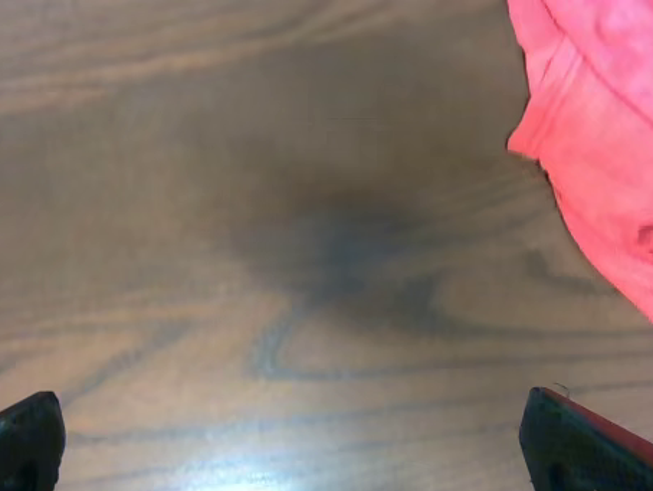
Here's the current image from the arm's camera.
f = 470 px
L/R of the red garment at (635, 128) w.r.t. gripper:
right
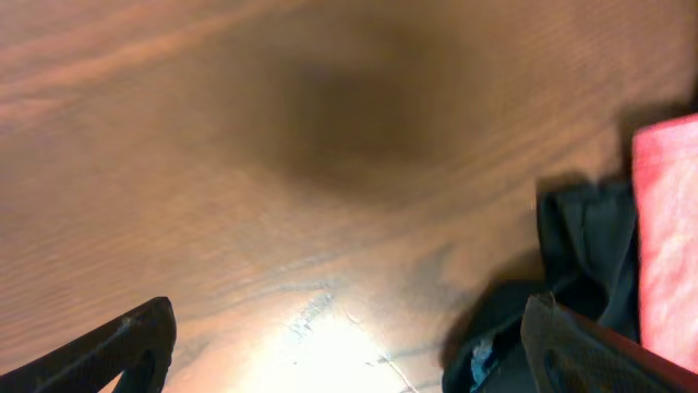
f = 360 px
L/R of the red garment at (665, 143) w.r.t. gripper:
right
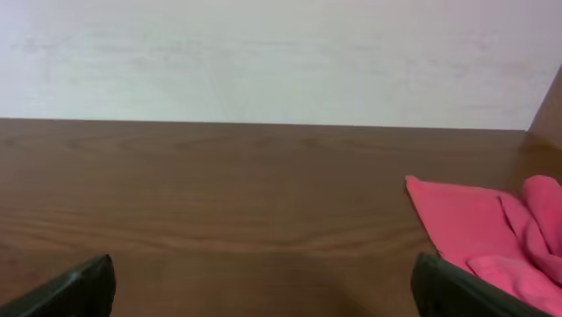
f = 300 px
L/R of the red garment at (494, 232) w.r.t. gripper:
right
